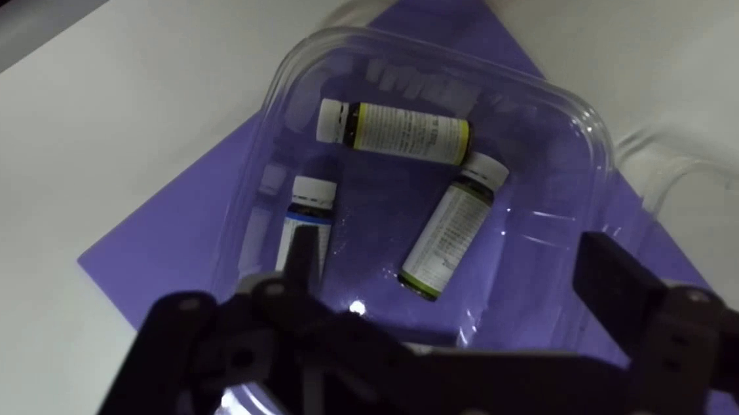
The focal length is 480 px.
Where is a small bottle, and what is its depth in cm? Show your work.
Position in the image: (463, 208)
Endpoints: (414, 290), (492, 159)
Span in the image = √((492 − 414)² + (290 − 159)²) = 152 px
Physical span ≈ 7.9 cm
Depth = focal length × physical span ÷ span in the image = 480 × 7.9 ÷ 152 = 24.9 cm
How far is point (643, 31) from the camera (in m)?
0.275
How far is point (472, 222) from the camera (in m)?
0.245
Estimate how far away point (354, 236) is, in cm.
26.4
